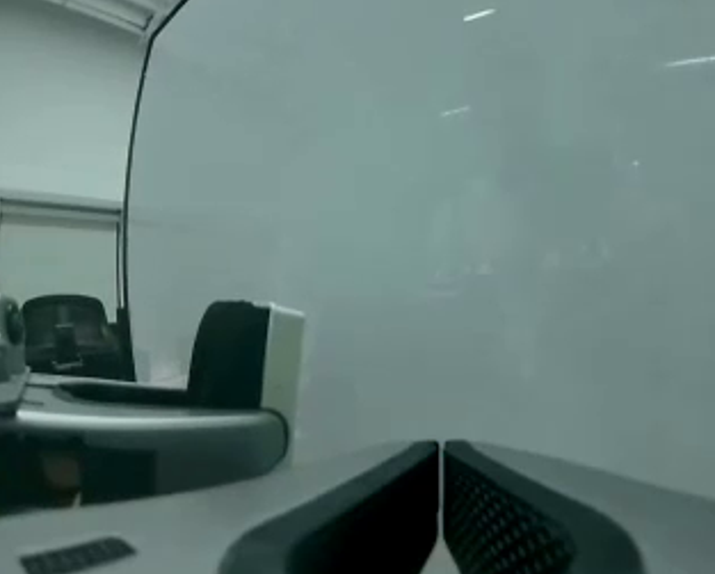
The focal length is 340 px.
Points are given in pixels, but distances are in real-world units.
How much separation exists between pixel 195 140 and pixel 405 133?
1.062ft

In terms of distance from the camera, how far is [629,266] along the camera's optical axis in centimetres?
15.2

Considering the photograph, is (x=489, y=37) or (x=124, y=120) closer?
(x=489, y=37)

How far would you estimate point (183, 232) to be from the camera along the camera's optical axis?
440 mm

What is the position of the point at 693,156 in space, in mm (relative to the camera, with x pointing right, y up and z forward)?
(179, 72, 125)

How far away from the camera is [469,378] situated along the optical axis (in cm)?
21.4

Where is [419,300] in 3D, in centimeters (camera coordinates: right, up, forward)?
(4.2, -1.0, 23.5)

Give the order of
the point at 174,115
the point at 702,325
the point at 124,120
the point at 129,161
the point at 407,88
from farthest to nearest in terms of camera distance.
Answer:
the point at 124,120, the point at 129,161, the point at 174,115, the point at 407,88, the point at 702,325

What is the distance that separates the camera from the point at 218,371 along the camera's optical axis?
150mm

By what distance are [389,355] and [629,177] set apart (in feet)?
0.648

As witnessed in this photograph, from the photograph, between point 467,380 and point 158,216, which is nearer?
point 467,380

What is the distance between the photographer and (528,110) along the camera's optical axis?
0.597ft

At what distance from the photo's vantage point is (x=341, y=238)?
0.904ft

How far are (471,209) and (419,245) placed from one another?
0.045m

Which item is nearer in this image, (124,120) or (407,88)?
(407,88)

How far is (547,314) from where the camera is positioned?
182 millimetres

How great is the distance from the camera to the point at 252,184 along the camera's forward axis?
347mm

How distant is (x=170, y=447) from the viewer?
10.4cm

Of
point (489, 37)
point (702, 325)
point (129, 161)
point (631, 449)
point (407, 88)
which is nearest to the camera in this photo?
point (702, 325)

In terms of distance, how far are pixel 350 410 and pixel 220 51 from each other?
46.7 centimetres

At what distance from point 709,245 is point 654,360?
2.79 inches

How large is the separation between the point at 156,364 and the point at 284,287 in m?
0.338

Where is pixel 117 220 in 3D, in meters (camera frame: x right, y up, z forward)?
(-1.434, 0.370, 1.907)
